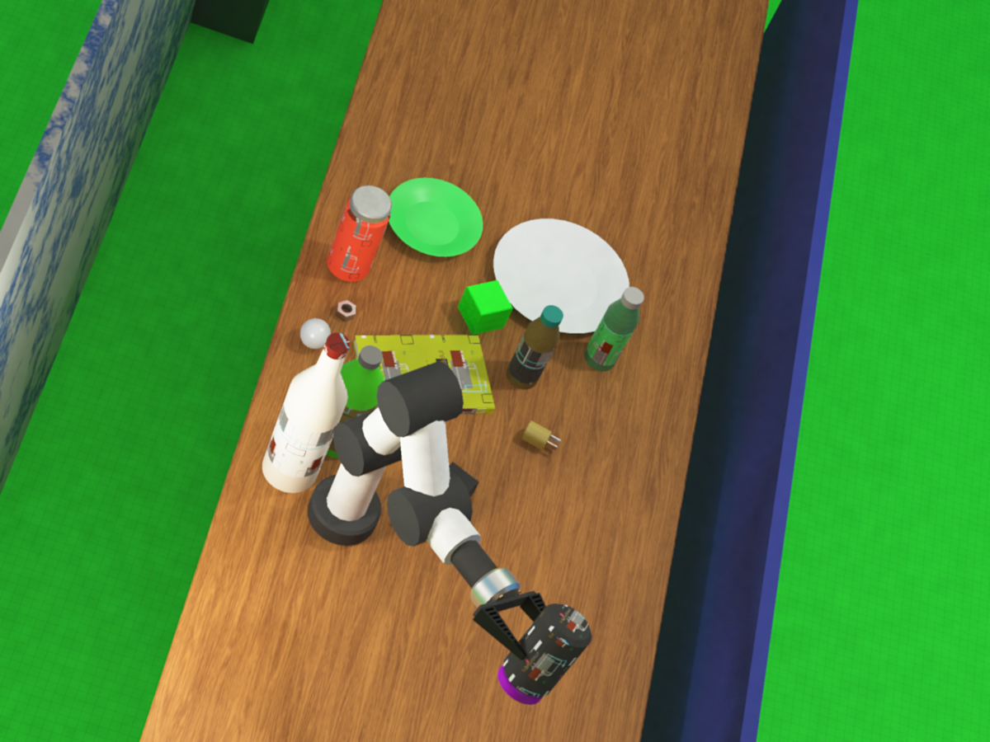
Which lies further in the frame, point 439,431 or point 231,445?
point 231,445

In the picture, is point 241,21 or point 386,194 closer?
point 386,194

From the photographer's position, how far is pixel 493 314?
3297mm

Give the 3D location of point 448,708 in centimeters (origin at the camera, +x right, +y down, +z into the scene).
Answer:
(-6.0, 43.6, 296.6)

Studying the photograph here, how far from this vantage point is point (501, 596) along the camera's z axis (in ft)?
9.02

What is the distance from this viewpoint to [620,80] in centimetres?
370.3

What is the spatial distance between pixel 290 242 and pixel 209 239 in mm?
153

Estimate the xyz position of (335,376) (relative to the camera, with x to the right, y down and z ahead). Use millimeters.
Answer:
(-202, 7, 2909)

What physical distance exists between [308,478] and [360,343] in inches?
10.22

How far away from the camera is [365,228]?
321.2 cm

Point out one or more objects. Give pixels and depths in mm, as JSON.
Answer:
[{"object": "nut", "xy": [345, 315], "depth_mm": 3264}, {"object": "plate", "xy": [559, 272], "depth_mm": 3432}]

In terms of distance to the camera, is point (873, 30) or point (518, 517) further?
point (873, 30)

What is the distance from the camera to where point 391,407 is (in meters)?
2.78

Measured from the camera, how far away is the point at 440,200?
3.44 meters

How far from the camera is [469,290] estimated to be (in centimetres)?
330.2

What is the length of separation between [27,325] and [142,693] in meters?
0.68

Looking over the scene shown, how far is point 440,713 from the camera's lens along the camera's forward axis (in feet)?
9.71

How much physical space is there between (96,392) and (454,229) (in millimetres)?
846
